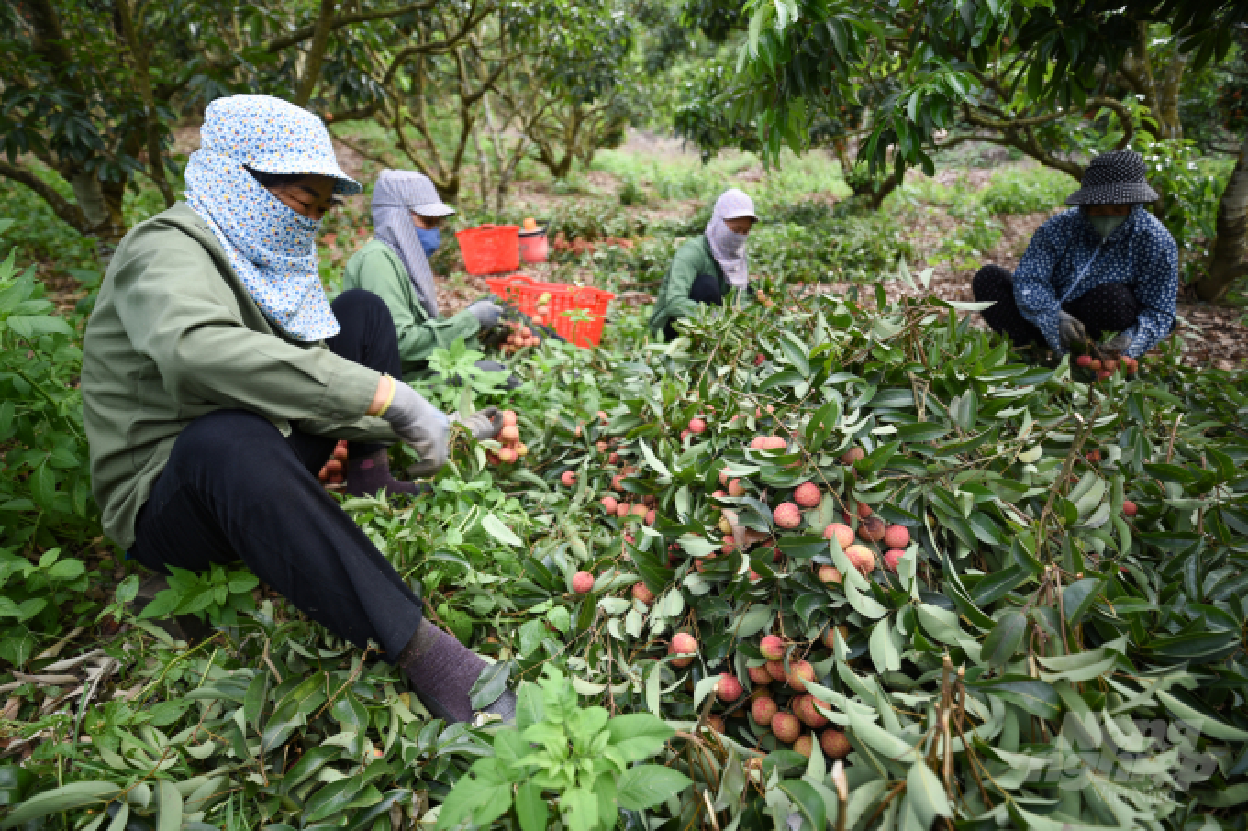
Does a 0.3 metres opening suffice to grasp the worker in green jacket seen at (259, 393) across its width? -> Nope.
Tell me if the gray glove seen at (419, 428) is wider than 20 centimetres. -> Nope.
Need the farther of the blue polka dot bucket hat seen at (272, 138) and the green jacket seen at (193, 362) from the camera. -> The blue polka dot bucket hat.
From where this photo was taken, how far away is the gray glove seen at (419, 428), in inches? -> About 50.6 inches from the camera.
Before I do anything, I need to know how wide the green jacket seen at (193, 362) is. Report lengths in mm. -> My estimate is 515 millimetres.
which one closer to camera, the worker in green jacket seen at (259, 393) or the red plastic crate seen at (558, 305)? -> The worker in green jacket, it seems.
